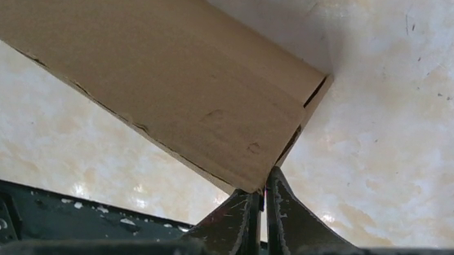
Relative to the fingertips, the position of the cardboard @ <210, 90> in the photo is higher.
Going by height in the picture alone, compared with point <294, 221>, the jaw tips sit higher.
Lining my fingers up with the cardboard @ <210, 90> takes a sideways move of 20 mm to the left.
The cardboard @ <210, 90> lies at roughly 130 mm from the camera.
